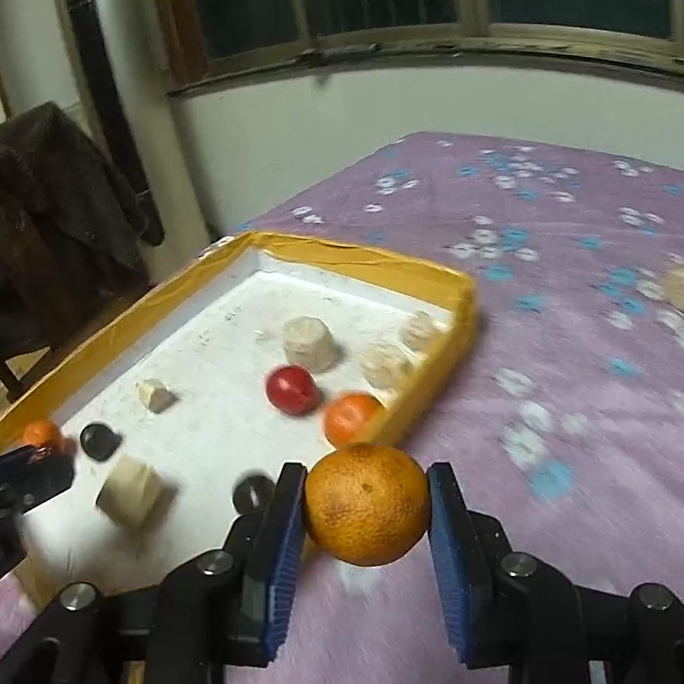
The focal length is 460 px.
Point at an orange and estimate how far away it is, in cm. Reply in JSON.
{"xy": [366, 495], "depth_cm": 9.5}
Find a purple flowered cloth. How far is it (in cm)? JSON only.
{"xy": [662, 481], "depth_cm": 19.9}
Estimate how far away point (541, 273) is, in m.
0.35
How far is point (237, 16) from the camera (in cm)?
143.8
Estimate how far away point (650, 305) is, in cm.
30.4
